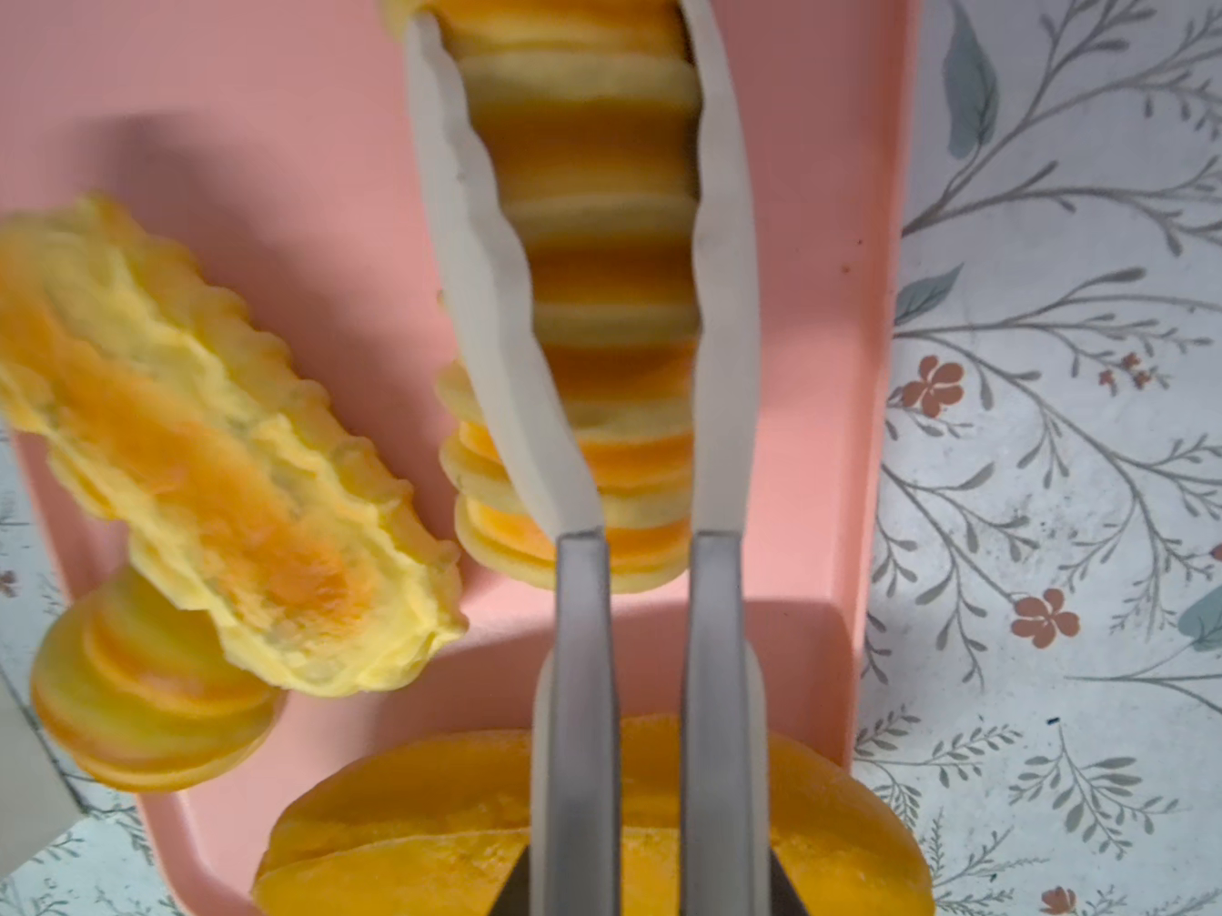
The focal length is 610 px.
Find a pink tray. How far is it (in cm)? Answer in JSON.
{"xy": [227, 110], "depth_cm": 16.6}
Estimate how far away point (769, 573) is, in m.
0.188
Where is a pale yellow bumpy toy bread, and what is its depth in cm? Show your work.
Pixel: (203, 447)
Opposite edges: (126, 520), (293, 372)
Size in the image = √((293 − 126)² + (520 − 372)²) = 223 px
Real size ≈ 5.7 cm
Depth = focal length × real size / size in the image = 610 × 5.7 / 223 = 15.6 cm
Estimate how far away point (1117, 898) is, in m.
0.211
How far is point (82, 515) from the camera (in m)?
0.211
